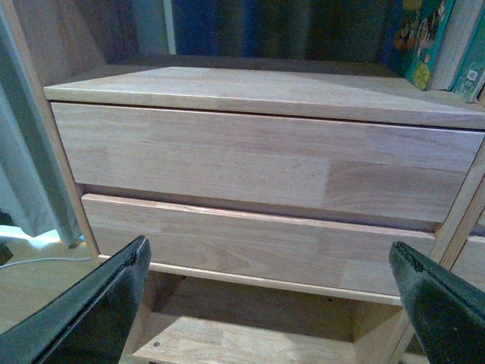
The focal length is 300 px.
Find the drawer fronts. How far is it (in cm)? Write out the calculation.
Pixel: (258, 162)
Endpoints: (65, 148), (461, 182)
Span in pixels = sqrt((461 - 65)**2 + (182 - 148)**2) = 397 px
True span ~ 53.8 cm
Depth = focal length * true span / span in pixels = 300 * 53.8 / 397 = 40.7 cm
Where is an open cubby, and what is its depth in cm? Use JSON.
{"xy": [242, 327], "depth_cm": 78.8}
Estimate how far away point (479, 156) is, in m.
0.346
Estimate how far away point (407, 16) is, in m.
0.472
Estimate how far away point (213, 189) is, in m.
0.435
